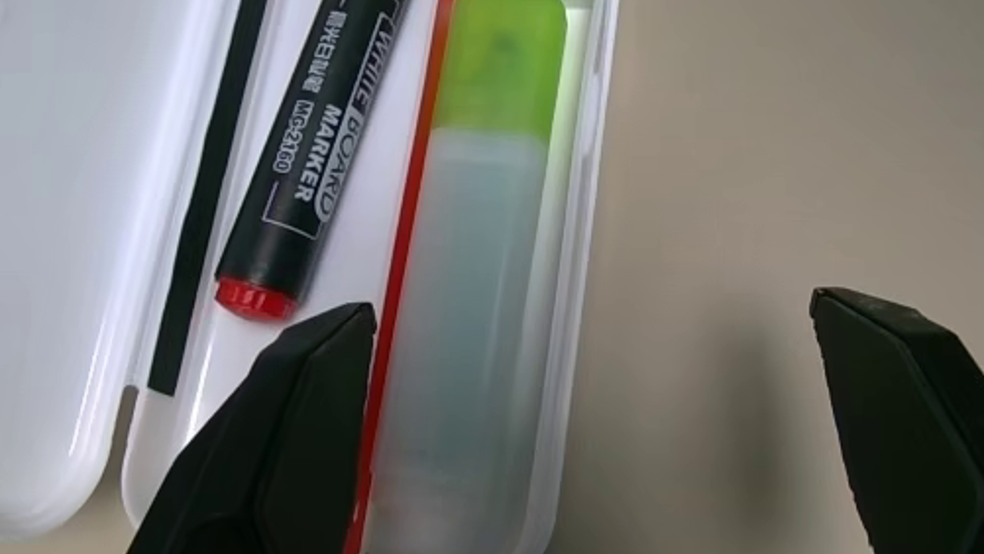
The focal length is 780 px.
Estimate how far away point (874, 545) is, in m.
0.100
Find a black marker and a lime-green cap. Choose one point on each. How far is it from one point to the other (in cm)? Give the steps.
Black marker: pixel (273, 244), depth ≈ 16.1 cm
Lime-green cap: pixel (505, 38), depth ≈ 17.1 cm
Offset in the image plane ≈ 6.6 cm
Depth offset = 17.1 - 16.1 = 1.0 cm
Distance = √(offset in the image plane² + depth offset²) = √(6.6² + 1.0²) = 6.7 cm
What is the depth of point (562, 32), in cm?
17.4
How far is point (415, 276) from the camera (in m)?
0.162
